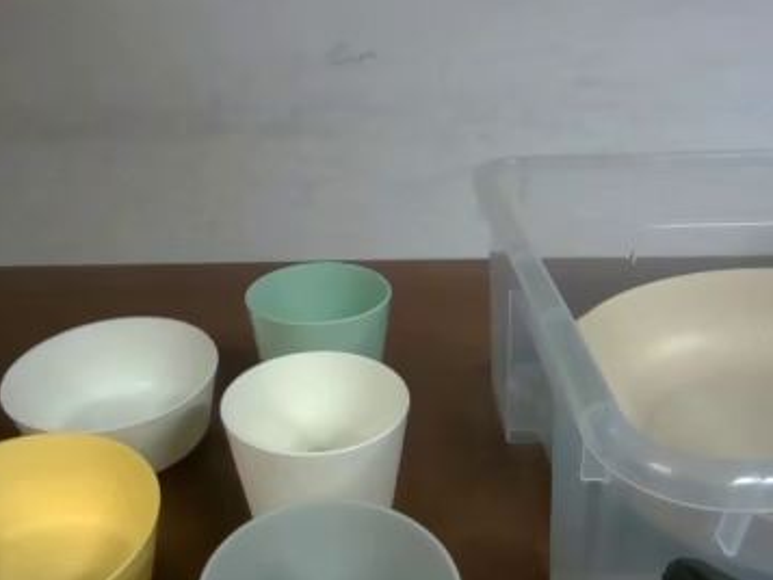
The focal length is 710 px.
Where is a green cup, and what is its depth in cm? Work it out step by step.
Position in the image: (317, 304)
Endpoints: (250, 312), (388, 309)
Apparent size = sqrt((388 - 250)^2 + (312 - 309)^2) = 138 px
Actual size ≈ 7.6 cm
Depth = focal length * actual size / apparent size = 710 * 7.6 / 138 = 39.1 cm
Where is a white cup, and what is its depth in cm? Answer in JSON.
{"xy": [312, 407], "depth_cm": 33.1}
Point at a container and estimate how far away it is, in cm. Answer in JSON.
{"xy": [611, 221], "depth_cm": 39.9}
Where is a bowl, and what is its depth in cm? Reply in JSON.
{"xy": [37, 509], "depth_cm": 34.3}
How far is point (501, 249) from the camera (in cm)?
31.5
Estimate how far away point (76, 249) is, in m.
0.650
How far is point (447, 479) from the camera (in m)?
0.373
